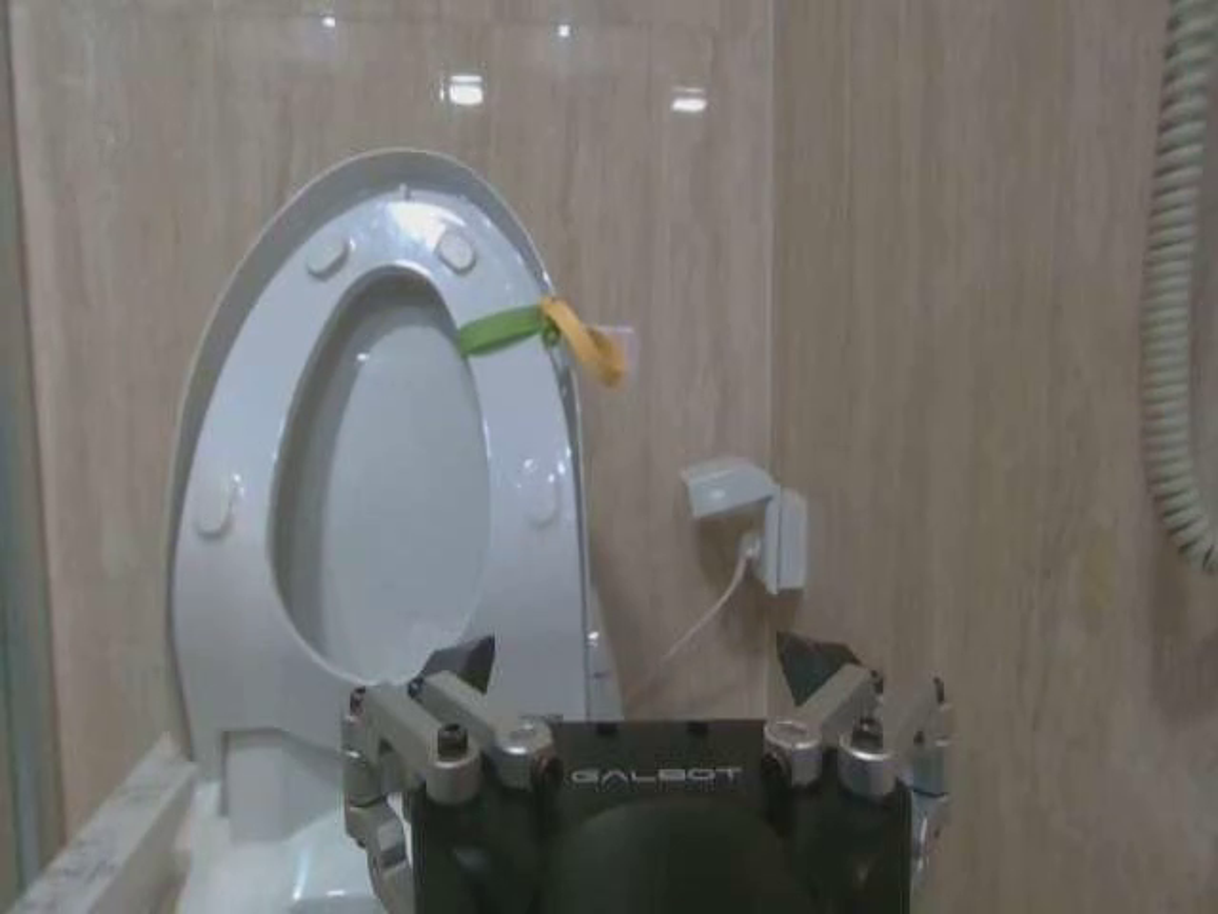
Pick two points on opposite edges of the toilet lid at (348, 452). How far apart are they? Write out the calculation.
Physical size ≈ 37.7 cm
Edge pixels: (173, 470), (578, 430)
Apparent size = √((578 - 173)² + (470 - 430)²) = 407 px
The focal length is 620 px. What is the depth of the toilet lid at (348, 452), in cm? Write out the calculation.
Distance = focal length · physical size / apparent size = 620 · 37.7 / 407 = 57.4 cm
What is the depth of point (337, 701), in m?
0.563
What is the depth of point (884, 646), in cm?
62.6
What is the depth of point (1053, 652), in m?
0.403
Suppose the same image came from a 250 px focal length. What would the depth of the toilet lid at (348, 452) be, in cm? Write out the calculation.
Distance = focal length · physical size / apparent size = 250 · 37.7 / 407 = 23.2 cm
